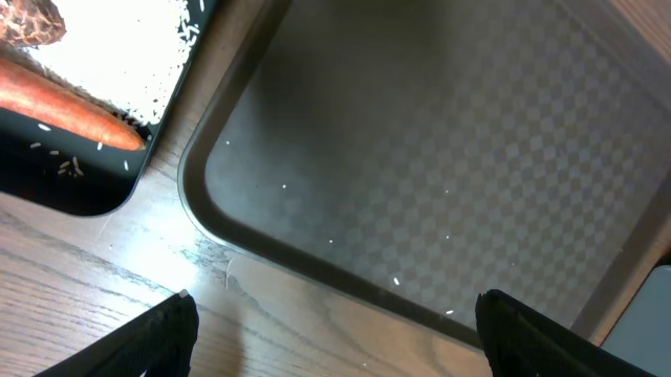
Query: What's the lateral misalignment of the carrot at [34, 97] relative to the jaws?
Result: 6.4 in left.
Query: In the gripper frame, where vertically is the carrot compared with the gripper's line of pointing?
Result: 1.4 in up.
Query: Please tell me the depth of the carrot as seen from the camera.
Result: Around 7.1 in.
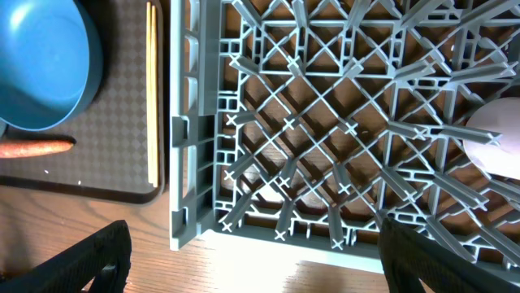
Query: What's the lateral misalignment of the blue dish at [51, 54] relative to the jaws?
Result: 11.9 in left.
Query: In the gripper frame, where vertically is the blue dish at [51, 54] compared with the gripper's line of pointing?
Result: 1.4 in up.
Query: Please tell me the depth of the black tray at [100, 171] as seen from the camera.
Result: Around 15.6 in.
